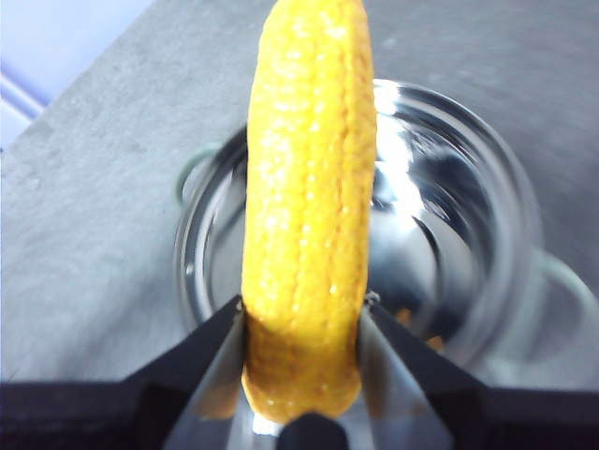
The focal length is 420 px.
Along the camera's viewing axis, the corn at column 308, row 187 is 0.108 m out.
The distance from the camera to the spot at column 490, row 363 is 0.217 m.
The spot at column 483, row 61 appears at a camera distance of 0.451 m.
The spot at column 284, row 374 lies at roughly 0.116 m from the camera.
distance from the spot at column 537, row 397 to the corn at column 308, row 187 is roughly 0.067 m
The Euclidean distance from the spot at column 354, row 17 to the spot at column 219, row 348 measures 0.089 m.
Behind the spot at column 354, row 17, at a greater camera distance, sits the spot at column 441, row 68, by 0.354 m.
